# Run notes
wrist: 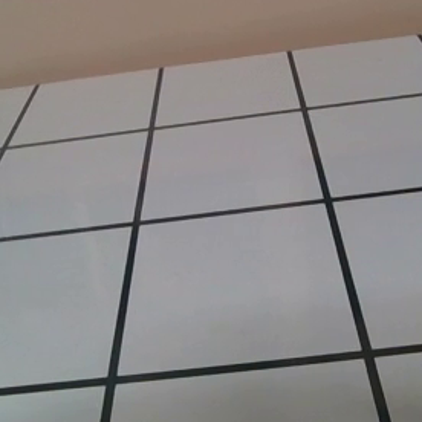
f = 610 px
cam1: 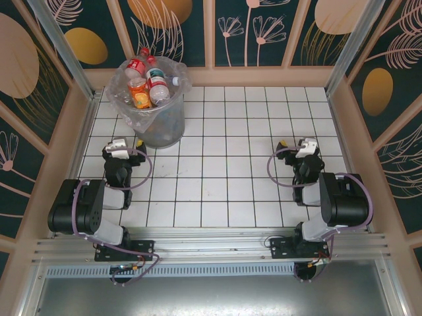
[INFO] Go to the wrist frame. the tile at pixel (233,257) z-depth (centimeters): 28
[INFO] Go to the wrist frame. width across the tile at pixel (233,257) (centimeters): 9
